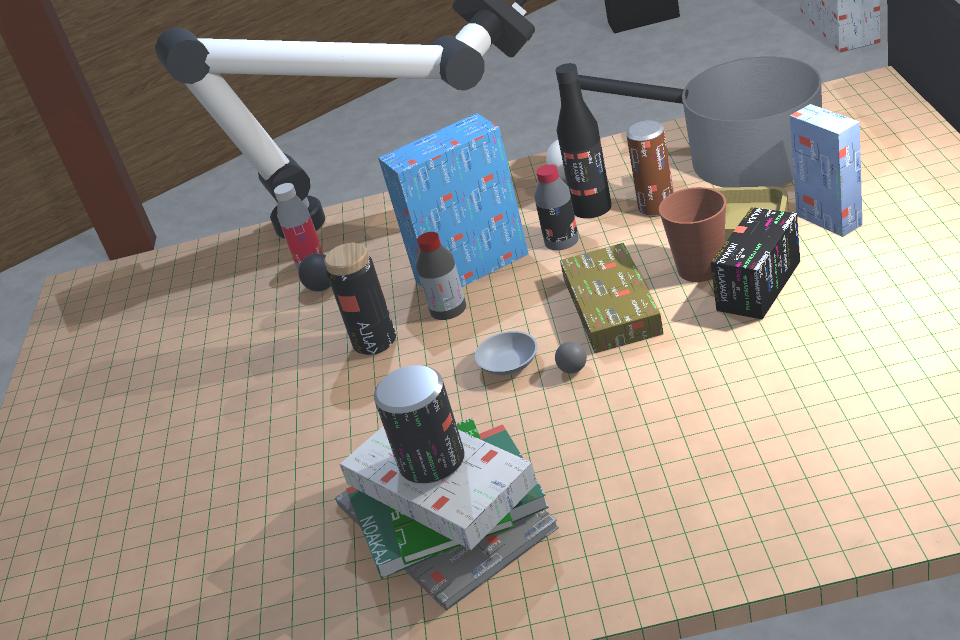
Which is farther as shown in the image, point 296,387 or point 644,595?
point 296,387

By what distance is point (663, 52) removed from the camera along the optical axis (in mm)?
4047

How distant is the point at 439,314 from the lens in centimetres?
162.5

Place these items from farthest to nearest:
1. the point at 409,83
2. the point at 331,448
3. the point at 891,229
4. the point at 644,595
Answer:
the point at 409,83, the point at 891,229, the point at 331,448, the point at 644,595

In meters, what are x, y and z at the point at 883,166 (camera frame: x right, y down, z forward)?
(0.581, -0.221, 1.698)

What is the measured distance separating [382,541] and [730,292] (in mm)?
544

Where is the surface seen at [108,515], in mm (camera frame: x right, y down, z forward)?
(-457, 241, 1451)

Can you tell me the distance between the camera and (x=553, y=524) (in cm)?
126.9

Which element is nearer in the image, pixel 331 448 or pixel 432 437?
pixel 432 437

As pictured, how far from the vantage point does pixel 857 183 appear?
1.552 meters

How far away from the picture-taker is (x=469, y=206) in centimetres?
162.6

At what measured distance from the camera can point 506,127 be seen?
151.72 inches

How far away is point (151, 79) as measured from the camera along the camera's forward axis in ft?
12.579

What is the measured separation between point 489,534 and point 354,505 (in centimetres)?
17.2

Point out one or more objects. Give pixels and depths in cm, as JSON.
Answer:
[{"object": "bottle", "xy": [296, 224], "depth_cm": 176.0}]

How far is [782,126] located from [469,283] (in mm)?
494

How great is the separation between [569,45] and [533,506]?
126.94 inches

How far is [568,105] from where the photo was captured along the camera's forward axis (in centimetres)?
166.3
